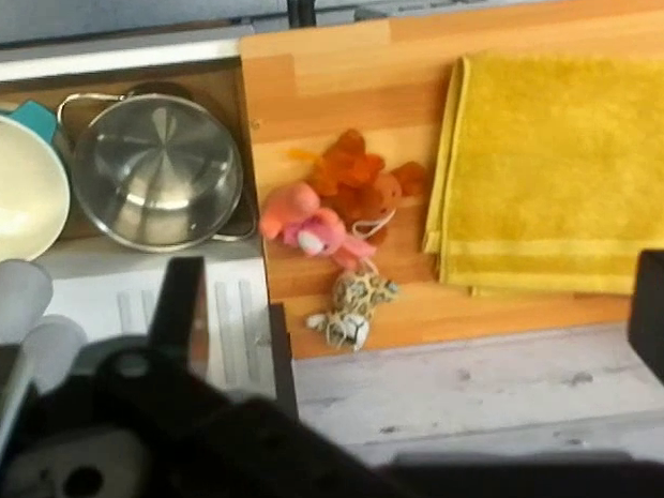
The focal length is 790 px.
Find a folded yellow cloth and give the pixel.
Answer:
[568,164]

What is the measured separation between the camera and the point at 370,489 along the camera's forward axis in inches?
3.26

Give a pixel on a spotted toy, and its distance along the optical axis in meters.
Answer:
(355, 297), 0.564 meters

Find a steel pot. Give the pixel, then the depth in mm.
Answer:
(157, 169), 618 mm

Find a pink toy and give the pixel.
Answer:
(311, 222)

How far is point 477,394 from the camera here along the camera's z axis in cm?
53.8

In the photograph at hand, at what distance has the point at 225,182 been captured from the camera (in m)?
0.624

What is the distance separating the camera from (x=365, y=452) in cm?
48.6

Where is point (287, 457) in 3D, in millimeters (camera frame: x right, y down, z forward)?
(-5, 23, 88)

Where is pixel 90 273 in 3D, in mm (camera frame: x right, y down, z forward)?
(-184, 19, 591)

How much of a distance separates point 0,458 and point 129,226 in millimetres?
535

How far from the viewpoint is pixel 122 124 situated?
23.19 inches

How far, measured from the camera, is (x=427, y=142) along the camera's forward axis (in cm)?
56.6

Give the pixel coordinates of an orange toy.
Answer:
(348, 169)

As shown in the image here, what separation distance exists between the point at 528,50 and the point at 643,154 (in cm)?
11.2

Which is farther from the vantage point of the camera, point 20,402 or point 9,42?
point 9,42

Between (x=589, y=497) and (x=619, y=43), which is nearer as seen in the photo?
(x=589, y=497)

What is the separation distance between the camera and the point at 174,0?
42.20 inches

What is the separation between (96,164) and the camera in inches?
23.47

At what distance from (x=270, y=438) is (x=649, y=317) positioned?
97mm

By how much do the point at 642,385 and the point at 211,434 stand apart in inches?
19.97

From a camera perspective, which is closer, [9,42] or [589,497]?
[589,497]
